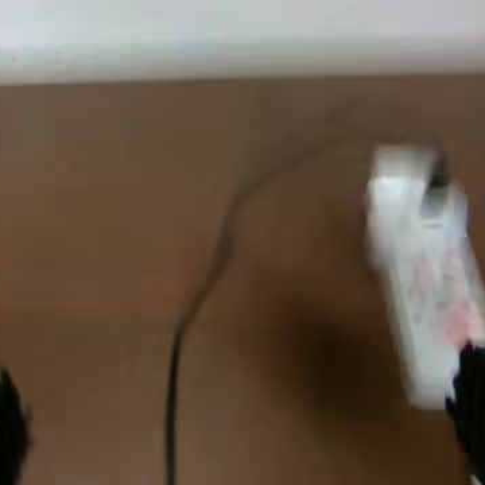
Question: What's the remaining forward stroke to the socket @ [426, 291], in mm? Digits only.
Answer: 216

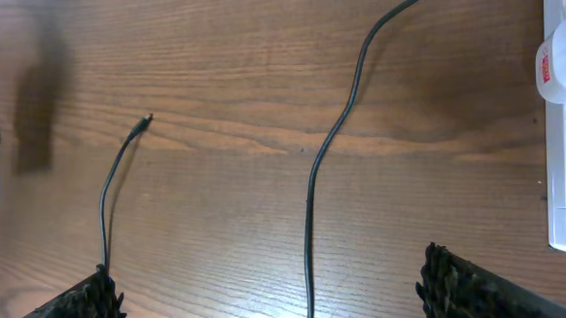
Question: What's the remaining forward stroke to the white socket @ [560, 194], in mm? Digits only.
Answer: 117

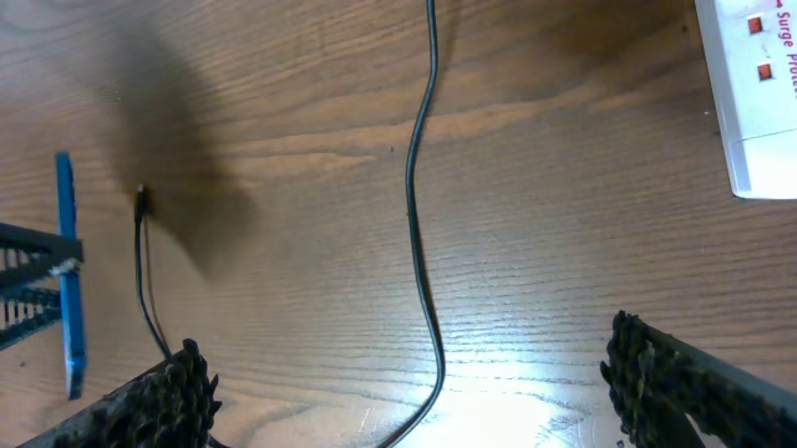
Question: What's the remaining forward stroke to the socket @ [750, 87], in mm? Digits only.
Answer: 125

